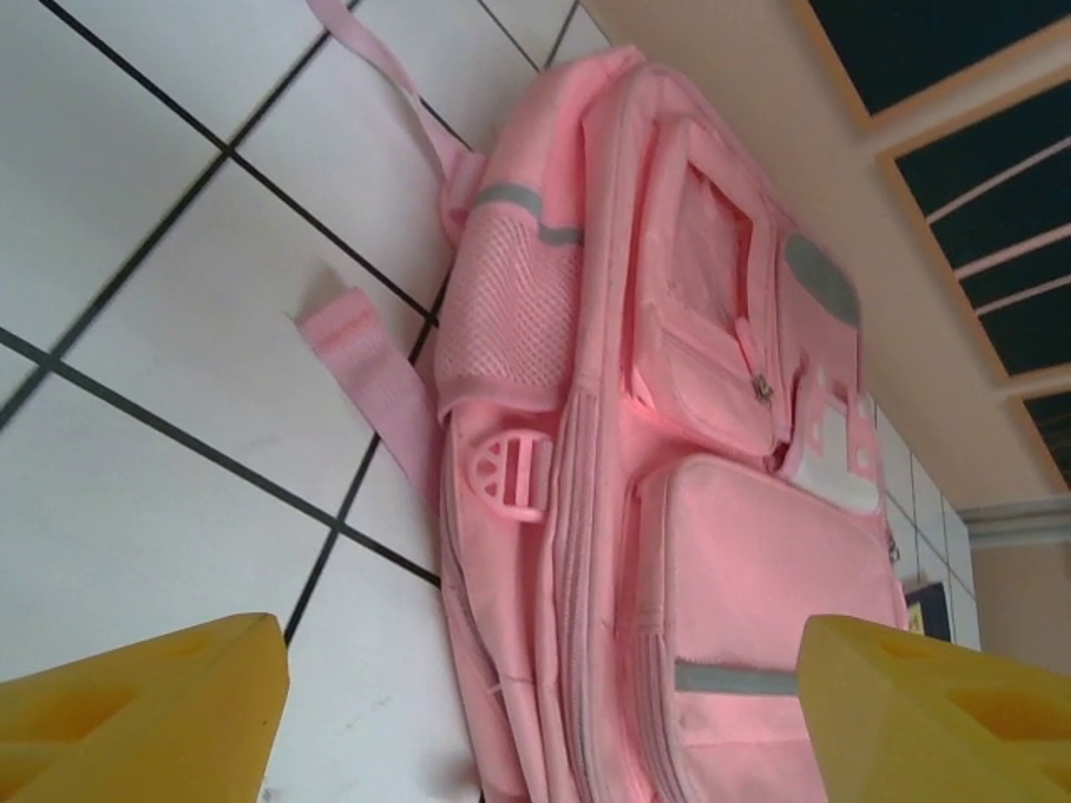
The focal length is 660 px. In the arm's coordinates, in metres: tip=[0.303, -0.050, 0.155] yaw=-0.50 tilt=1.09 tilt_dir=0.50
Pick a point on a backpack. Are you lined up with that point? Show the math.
Backpack: at (702, 504)
Where the gripper would land, going straight down: (174, 656)
Offset right in the image ≈ 0.167 m
Offset up in the image ≈ 0.060 m
Image right, in the arm's axes = (cos(yaw), sin(yaw)) = (cos(-0.50), sin(-0.50)) = (0.878, -0.479)
Image up, in the arm's axes = (-sin(yaw), cos(yaw)) = (0.479, 0.878)
Move = offset right × image right + offset up × image up = 0.167 × (0.878, -0.479) + 0.060 × (0.479, 0.878) = (0.175, -0.027) m
Target = tip + move = (0.303, -0.050) + (0.175, -0.027) = (0.478, -0.077) m
Distance to move = √(0.175² + (-0.027)²) = 0.177 m
Lined up (within 0.02 m)? 0.177 ≥ 0.02, so no
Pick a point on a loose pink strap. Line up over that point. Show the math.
Loose pink strap: at (375, 377)
Where the gripper would land, going straight down: (174, 656)
Offset right in the image ≈ 0.048 m
Offset up in the image ≈ 0.099 m
Image right, in the arm's axes = (cos(yaw), sin(yaw)) = (cos(-0.50), sin(-0.50)) = (0.878, -0.479)
Image up, in the arm's axes = (-sin(yaw), cos(yaw)) = (0.479, 0.878)
Move = offset right × image right + offset up × image up = 0.048 × (0.878, -0.479) + 0.099 × (0.479, 0.878) = (0.090, 0.064) m
Target = tip + move = (0.303, -0.050) + (0.090, 0.064) = (0.393, 0.014) m
Distance to move = √(0.090² + 0.064²) = 0.110 m
Lined up to begin with (within 0.02 m)? 0.110 ≥ 0.02, so no
